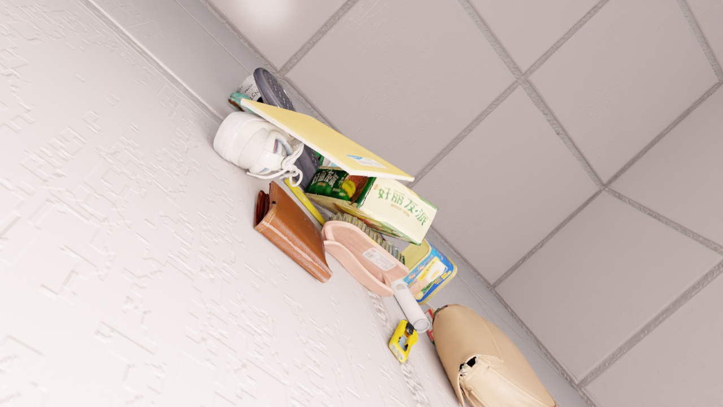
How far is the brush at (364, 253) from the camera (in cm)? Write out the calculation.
Opposite edges: (321, 231), (394, 291)
Real span across the line of sight ≈ 13.4 cm
Apparent span = √((394 - 321)² + (291 - 231)²) = 94 px
Focal length ≈ 520 px
Distance from the camera = focal length · real span / apparent span = 520 · 13.4 / 94 = 74.1 cm
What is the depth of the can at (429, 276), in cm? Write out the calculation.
Opposite edges: (405, 248), (442, 288)
Real span across the line of sight ≈ 9.8 cm
Apparent span = √((442 - 405)² + (288 - 248)²) = 54 px
Distance from the camera = focal length · real span / apparent span = 520 · 9.8 / 54 = 94.4 cm
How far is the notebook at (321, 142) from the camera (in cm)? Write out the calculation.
Opposite edges: (230, 95), (413, 180)
Real span across the line of sight ≈ 26.4 cm
Apparent span = √((413 - 230)² + (180 - 95)²) = 202 px
Distance from the camera = focal length · real span / apparent span = 520 · 26.4 / 202 = 68.0 cm
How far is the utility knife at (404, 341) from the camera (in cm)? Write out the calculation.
Opposite edges: (412, 324), (394, 356)
Real span across the line of sight ≈ 4.5 cm
Apparent span = √((412 - 394)² + (356 - 324)²) = 37 px
Distance from the camera = focal length · real span / apparent span = 520 · 4.5 / 37 = 63.2 cm
